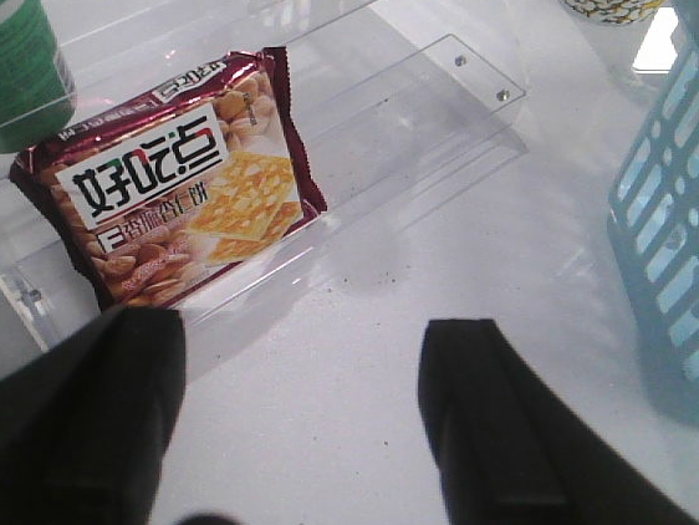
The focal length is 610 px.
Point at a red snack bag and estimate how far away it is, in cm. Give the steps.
Location: (177, 184)
Edges: (63, 242), (297, 133)
Apparent size = √((297 - 63)² + (242 - 133)²) = 258 px
Actual size ≈ 13.8 cm
Distance = focal length · actual size / apparent size = 610 · 13.8 / 258 = 32.6 cm
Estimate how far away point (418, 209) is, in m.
0.417
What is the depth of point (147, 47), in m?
0.507
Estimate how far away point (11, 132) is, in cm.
29.1
